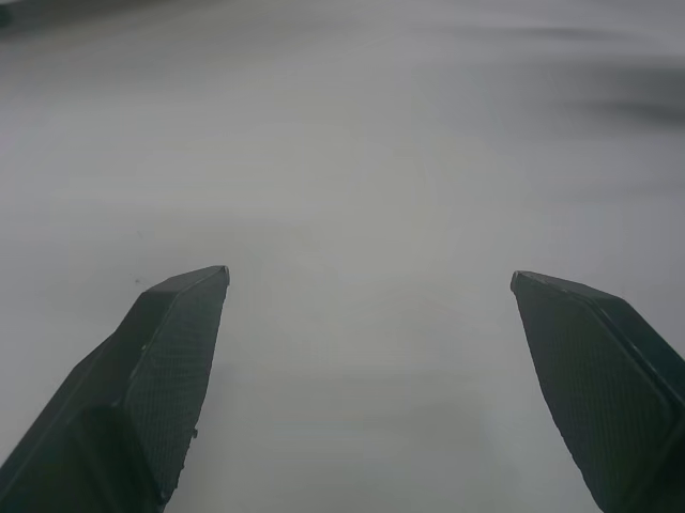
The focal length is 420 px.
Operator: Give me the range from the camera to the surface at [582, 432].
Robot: 71 millimeters.
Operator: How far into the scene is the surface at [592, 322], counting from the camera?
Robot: 72 millimeters.
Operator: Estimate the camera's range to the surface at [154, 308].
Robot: 69 millimeters.
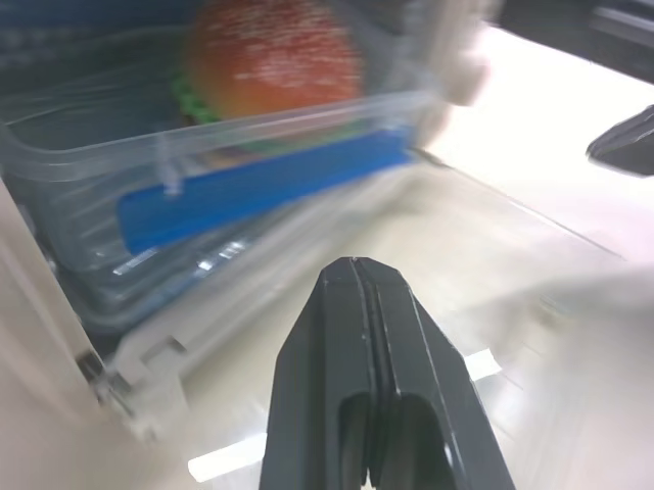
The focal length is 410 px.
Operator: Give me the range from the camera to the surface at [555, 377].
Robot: 200 millimeters.
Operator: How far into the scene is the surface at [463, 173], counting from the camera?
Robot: 318 millimeters.
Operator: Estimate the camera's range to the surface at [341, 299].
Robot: 73 millimeters.
